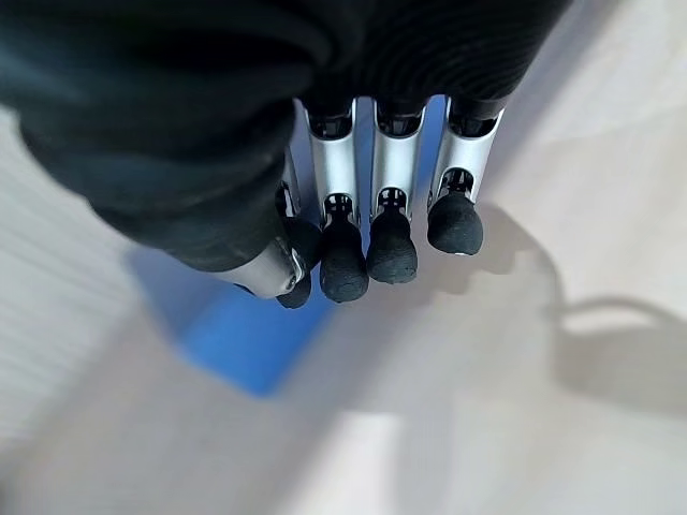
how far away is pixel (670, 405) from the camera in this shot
12.0 cm
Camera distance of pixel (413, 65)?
7.3 cm
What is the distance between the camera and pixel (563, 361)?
14.9 cm
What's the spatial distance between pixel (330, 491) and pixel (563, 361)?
12.5 cm
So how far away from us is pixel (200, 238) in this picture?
6.2 cm
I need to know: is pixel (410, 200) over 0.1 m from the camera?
yes
